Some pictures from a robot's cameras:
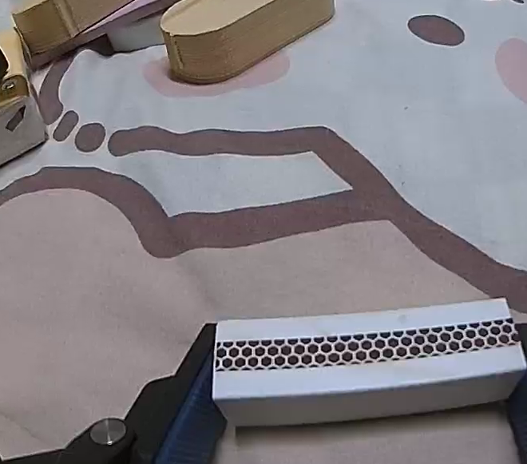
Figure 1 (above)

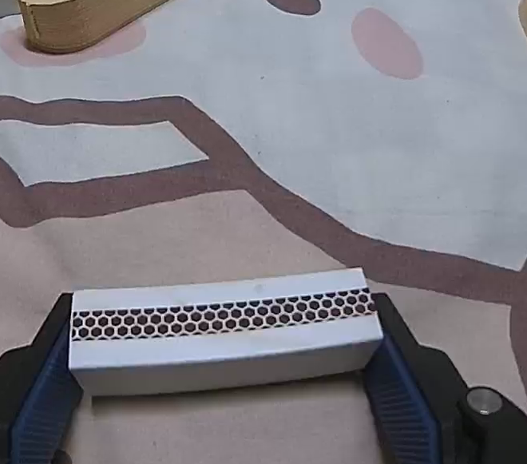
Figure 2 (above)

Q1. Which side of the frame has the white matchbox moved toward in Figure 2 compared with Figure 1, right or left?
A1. Left.

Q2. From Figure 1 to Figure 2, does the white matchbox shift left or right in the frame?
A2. Left.

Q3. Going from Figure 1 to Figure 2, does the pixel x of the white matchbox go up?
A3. No.

